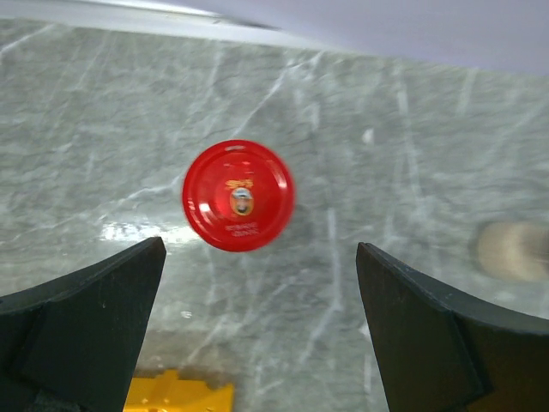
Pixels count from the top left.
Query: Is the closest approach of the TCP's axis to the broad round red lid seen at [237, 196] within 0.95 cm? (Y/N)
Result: N
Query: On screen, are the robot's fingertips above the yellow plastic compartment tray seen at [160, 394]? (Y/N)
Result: Y
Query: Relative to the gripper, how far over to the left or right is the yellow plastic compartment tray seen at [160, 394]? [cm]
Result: 8.3 left
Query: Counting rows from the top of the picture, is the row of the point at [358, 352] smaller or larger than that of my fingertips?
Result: larger
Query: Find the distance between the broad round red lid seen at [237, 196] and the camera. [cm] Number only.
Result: 19.1
